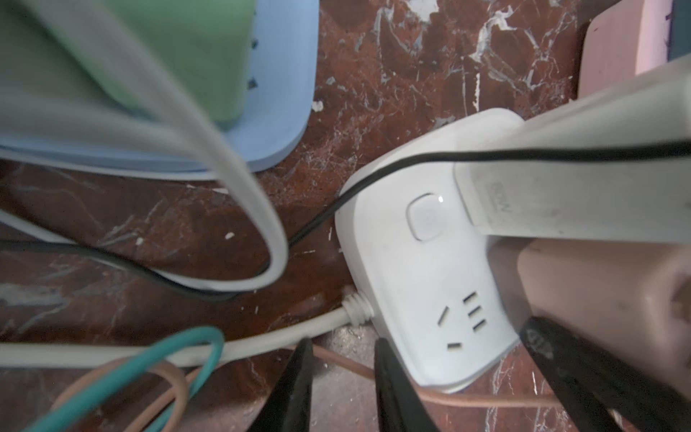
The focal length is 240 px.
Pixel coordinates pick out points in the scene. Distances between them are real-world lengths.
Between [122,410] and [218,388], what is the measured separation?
3.3cm

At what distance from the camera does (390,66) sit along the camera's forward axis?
0.391 feet

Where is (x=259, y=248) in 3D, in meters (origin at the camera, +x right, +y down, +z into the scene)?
(-0.036, 0.013, 0.103)

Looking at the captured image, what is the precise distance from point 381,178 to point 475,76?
9.8 centimetres

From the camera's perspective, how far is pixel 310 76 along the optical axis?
103mm

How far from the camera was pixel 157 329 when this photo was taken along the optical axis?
93 millimetres

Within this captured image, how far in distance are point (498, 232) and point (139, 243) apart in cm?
13.5

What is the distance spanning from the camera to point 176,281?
9.4cm

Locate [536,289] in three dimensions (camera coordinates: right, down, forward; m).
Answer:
(0.068, 0.025, 0.085)

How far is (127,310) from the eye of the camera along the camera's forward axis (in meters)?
0.090

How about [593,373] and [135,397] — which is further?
[135,397]

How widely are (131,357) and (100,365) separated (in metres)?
0.013

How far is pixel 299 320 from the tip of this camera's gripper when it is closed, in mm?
25

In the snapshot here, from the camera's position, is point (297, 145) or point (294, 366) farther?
point (297, 145)

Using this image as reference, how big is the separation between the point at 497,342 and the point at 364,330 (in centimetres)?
5.8

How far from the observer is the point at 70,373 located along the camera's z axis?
8.5 centimetres

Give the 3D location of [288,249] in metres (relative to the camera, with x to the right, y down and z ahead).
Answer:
(-0.025, 0.014, 0.107)

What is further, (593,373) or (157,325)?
(157,325)

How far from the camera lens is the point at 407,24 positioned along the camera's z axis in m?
0.121

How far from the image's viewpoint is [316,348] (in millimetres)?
109

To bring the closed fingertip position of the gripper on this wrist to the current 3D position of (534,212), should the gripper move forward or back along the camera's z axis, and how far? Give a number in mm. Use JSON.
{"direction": "back", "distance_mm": 19}

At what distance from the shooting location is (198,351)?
89 millimetres

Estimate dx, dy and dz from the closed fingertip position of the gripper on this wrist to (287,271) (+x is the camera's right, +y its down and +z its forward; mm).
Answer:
(-24, -27, 13)

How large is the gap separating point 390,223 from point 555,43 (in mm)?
170

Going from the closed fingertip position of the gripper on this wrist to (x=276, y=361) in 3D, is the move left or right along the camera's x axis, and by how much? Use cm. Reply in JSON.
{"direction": "left", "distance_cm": 2.9}
